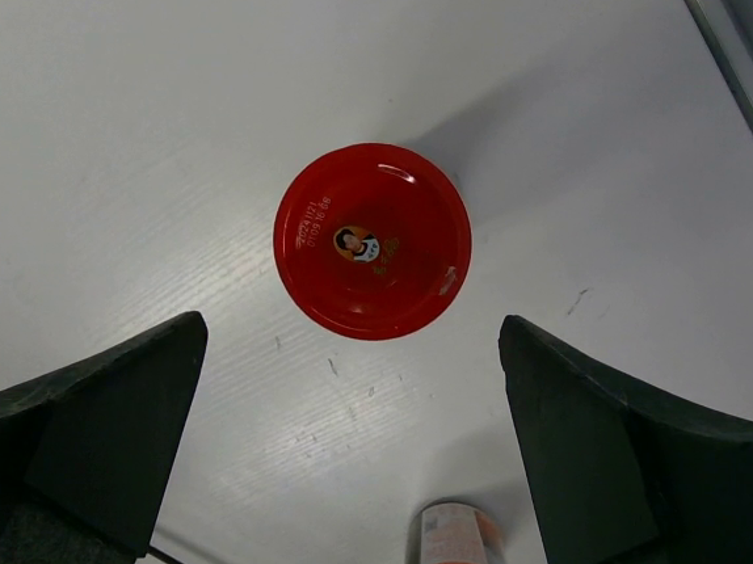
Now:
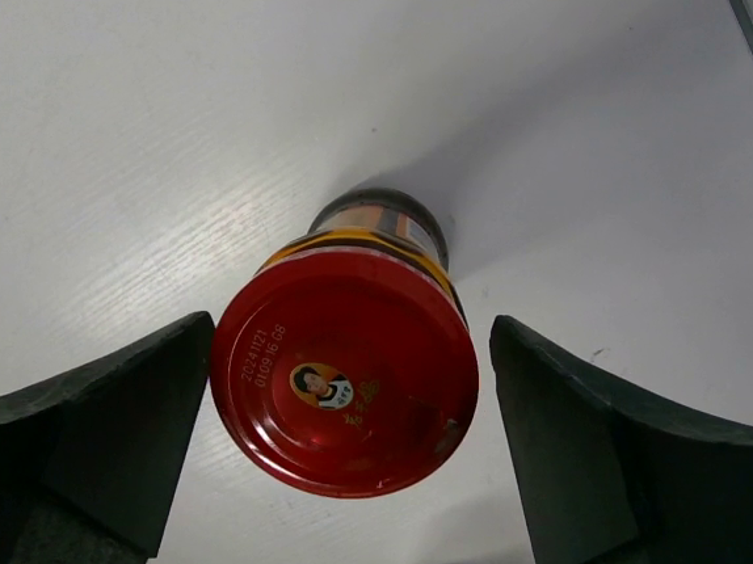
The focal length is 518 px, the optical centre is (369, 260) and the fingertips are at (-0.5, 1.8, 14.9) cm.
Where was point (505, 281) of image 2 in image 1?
[503, 231]
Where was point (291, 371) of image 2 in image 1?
[334, 233]
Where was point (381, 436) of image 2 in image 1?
[399, 284]
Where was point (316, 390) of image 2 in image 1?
[352, 247]
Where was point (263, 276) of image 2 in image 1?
[312, 164]
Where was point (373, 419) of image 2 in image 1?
[394, 270]
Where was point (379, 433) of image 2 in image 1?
[398, 282]
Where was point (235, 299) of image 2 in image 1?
[291, 181]
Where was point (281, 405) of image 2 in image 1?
[326, 262]
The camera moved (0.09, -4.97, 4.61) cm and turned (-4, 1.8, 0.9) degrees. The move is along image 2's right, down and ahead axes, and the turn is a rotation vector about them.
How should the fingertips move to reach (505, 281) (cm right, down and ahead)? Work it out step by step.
Match in image 1: (503, 231)
Lens distortion: small
With the camera's turn undone = (503, 231) rotated by (4, -1.8, -0.9) degrees = (486, 193)
Parallax in y = 193 - 281 = -88 px
Pixels from centre = 193 - 260 = -67 px
Depth = (focal length · move down - pixels from centre · move ahead) / parallax = (518 · (-4.97) - (-67) · 4.61) / (-88) = (-2574.46 - (-308.87)) / (-88) = -2265.59 / (-88) = 25.7 cm
Right of the camera = (x - centre x) · depth / focal length = (505 - 369) · 25.7 / 518 = 6.7 cm
Down from the camera = (y - centre y) · depth / focal length = (281 - 260) · 25.7 / 518 = 1.0 cm
From the fingertips = (right, down, depth) - fingertips = (6.7, 1.0, 25.7) - (-0.5, 1.8, 14.9) = (7.2, -0.8, 10.8) cm
Would the fingertips close on that exact spot? no
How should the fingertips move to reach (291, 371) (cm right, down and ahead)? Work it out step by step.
Match in image 1: (334, 233)
Lens distortion: small
With the camera's turn undone = (334, 233) rotated by (4, -1.8, -0.9) degrees = (317, 197)
Parallax in y = 197 - 371 = -174 px
Pixels from centre = 197 - 260 = -63 px
Depth = (focal length · move down - pixels from centre · move ahead) / parallax = (518 · (-4.97) - (-63) · 4.61) / (-174) = (-2574.46 - (-290.43)) / (-174) = -2284.03 / (-174) = 13.1 cm
Right of the camera = (x - centre x) · depth / focal length = (291 - 369) · 13.1 / 518 = -2.0 cm
Down from the camera = (y - centre y) · depth / focal length = (371 - 260) · 13.1 / 518 = 2.8 cm
From the fingertips = (right, down, depth) - fingertips = (-2.0, 2.8, 13.1) - (-0.5, 1.8, 14.9) = (-1.5, 1.0, -1.8) cm
Would the fingertips close on that exact spot? yes
